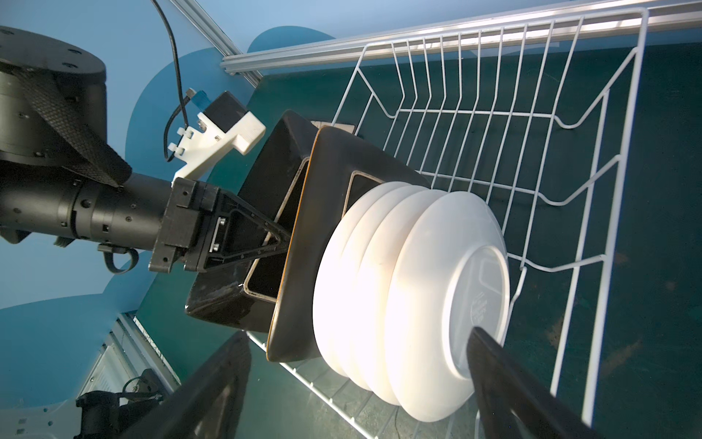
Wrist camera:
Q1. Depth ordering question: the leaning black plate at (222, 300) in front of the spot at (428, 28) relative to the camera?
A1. yes

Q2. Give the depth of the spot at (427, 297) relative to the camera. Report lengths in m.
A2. about 0.185 meters

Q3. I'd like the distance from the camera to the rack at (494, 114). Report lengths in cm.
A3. about 37.5 centimeters

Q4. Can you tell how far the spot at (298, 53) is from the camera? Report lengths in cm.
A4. about 55.3 centimeters

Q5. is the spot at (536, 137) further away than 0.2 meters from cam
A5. yes

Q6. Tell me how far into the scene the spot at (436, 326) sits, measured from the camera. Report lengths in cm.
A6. about 18.7 centimeters

